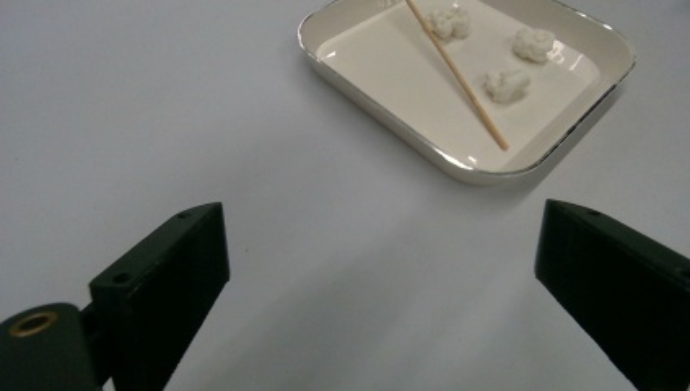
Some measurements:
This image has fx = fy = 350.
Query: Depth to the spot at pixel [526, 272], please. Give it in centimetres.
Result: 14.5
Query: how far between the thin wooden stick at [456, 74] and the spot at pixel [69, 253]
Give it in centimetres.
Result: 20.9
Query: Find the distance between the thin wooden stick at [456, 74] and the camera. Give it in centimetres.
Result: 20.2
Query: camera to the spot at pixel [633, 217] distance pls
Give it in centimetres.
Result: 16.0
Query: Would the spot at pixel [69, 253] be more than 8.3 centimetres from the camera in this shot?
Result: yep
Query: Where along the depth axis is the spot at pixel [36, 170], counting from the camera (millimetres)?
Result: 166
